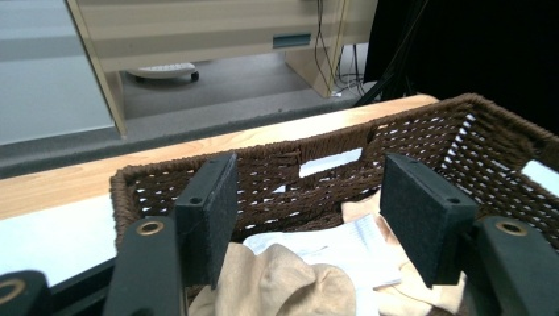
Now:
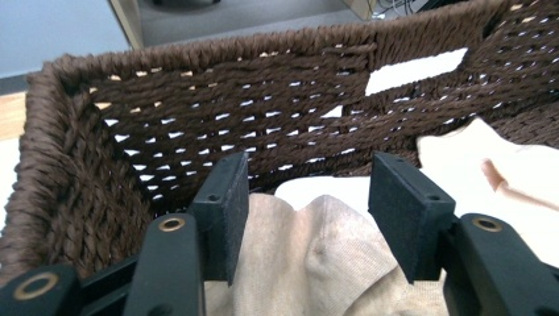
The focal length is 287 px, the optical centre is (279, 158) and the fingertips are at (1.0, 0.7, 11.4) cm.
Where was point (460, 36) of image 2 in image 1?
[352, 143]
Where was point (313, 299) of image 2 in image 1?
[263, 304]
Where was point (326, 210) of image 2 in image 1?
[273, 251]
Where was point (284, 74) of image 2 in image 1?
[246, 169]
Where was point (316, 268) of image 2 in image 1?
[265, 285]
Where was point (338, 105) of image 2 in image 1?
[282, 185]
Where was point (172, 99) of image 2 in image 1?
[180, 185]
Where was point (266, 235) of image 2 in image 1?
[236, 268]
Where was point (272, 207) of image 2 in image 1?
[239, 251]
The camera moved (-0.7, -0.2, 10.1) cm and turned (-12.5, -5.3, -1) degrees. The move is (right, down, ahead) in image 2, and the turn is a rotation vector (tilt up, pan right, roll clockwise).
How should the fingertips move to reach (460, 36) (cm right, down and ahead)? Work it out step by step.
Match in image 1: (352, 143)
Lens distortion: small
Corrected for the turn = (352, 143) rotated by (12.5, 5.3, 1) degrees = (385, 79)
Parallax in x = 385 − 460 = -75 px
Pixels from centre = 385 − 279 = 106 px
Depth = (focal length × move right − pixels from centre × move ahead) / parallax = (287 × (-0.7) − 106 × 10.1) / (-75) = (-200.9 − 1070.6) / (-75) = -1271.5 / (-75) = 17.0 cm
Right of the camera ≈ 10.9 cm
Down from the camera ≈ -7.3 cm
From the fingertips = (right, down, depth) − fingertips = (10.9, -7.3, 17.0) − (1.0, 0.7, 11.4) = (9.9, -8.0, 5.6) cm
Between the fingers? no
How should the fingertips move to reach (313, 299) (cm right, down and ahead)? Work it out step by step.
Match in image 1: (263, 304)
Lens distortion: small
Corrected for the turn = (263, 304) rotated by (12.5, 5.3, 1) degrees = (288, 232)
Parallax in y = 232 − 299 = -67 px
Pixels from centre = 232 − 158 = 74 px
Depth = (focal length × move down − pixels from centre × move ahead) / parallax = (287 × (-0.2) − 74 × 10.1) / (-67) = (-57.4 − 747.4) / (-67) = -804.8 / (-67) = 12.0 cm
Right of the camera = (x − centre x) × depth / focal length = (313 − 279) × 12.0 / 287 = 1.4 cm
Down from the camera = (y − centre y) × depth / focal length = (299 − 158) × 12.0 / 287 = 5.9 cm
From the fingertips = (right, down, depth) − fingertips = (1.4, 5.9, 12.0) − (1.0, 0.7, 11.4) = (0.4, 5.2, 0.6) cm
Between the fingers? no
